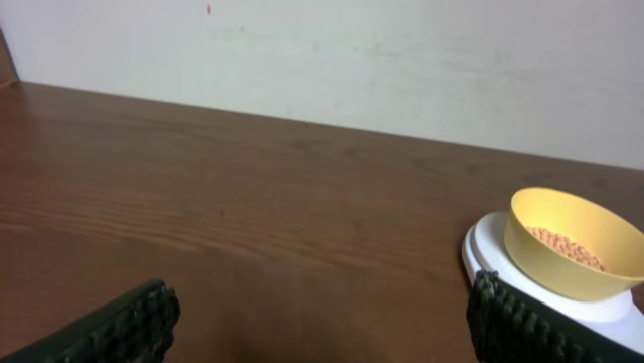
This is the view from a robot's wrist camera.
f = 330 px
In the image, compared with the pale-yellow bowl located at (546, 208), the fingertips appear lower.
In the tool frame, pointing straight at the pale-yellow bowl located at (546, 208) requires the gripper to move down.
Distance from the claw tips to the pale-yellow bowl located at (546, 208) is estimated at 34.0 centimeters.
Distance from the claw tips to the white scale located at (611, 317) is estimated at 31.8 centimeters.
